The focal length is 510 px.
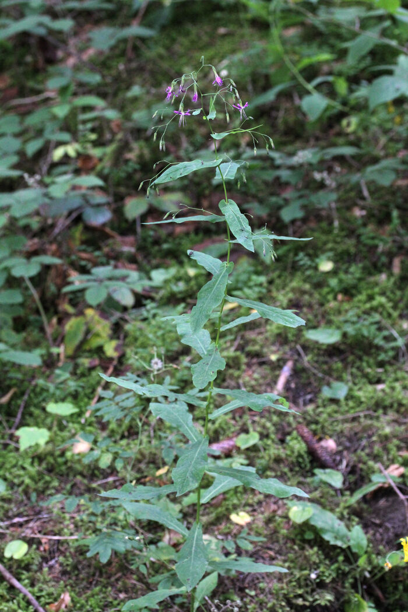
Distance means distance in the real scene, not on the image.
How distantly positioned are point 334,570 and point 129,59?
491 centimetres

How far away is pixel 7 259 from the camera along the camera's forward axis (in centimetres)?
321

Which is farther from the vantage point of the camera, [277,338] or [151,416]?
[277,338]

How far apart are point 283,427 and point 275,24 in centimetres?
399

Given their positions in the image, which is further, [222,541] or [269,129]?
[269,129]

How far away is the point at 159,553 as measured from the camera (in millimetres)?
1880

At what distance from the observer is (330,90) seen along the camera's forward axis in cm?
460

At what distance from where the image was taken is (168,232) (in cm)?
384

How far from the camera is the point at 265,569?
1.62m

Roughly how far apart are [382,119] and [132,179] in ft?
7.04

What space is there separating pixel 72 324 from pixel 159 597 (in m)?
1.90

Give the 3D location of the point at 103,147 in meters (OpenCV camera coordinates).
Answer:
(-0.85, -1.34, 4.30)

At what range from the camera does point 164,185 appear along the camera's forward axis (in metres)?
3.98

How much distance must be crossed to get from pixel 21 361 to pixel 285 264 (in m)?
1.82

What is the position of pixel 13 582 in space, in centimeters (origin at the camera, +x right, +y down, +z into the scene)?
(-72, 104, 190)

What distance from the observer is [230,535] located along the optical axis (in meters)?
2.07

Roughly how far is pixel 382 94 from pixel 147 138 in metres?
1.96

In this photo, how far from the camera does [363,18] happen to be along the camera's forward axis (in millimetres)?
4625

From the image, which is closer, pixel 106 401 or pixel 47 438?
pixel 106 401

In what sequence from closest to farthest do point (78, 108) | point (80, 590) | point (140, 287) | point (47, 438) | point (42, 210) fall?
point (80, 590), point (47, 438), point (140, 287), point (42, 210), point (78, 108)

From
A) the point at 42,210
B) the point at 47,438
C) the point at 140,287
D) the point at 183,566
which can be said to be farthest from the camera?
the point at 42,210

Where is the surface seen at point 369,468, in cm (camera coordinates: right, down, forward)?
(76, 74, 232)

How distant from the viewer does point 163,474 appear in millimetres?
2279
